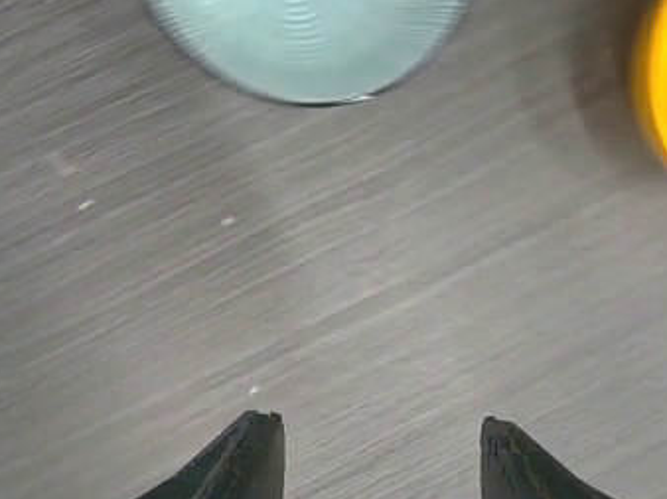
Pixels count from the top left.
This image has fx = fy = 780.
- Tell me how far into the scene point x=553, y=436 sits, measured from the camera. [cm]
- around 35.3 centimetres
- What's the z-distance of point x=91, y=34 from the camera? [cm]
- around 31.1 centimetres
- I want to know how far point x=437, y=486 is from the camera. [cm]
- around 35.0 centimetres
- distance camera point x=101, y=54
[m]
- around 0.312 metres
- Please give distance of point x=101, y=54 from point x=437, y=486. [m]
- around 0.232 metres
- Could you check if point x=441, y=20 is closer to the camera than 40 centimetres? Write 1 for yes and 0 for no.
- 1
